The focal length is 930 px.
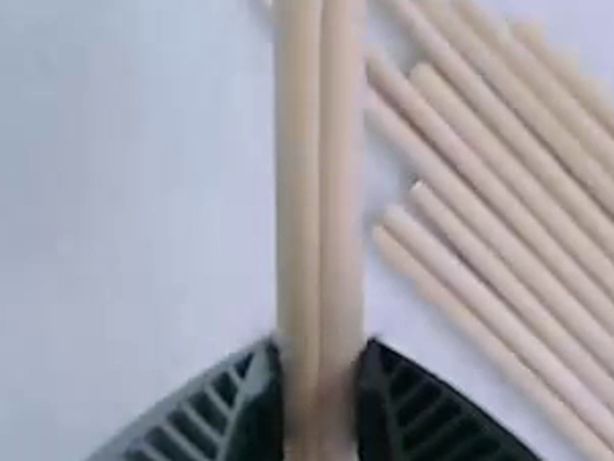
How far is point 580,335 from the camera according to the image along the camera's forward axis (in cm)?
21.3

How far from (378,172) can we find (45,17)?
0.273 feet

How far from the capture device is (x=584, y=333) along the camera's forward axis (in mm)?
213

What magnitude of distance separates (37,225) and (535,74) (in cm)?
11.9

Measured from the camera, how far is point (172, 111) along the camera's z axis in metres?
0.212

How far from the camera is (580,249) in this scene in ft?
0.695

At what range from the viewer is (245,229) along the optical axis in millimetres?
216

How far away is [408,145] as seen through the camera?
21.1cm

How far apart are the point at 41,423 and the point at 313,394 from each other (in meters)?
0.107

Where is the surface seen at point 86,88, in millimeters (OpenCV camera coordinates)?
(-50, -32, 212)

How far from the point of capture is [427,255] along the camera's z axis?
0.697 feet

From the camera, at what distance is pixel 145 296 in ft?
0.715

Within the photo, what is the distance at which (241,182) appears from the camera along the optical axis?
215 millimetres

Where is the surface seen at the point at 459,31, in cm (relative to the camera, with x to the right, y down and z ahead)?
(3.5, -4.5, 20.7)

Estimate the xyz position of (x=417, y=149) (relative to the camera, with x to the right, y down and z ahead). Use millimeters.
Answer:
(25, -19, 211)

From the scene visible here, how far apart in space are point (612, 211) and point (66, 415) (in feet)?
0.443

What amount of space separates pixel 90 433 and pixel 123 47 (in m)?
0.089

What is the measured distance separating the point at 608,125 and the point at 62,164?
0.126 metres
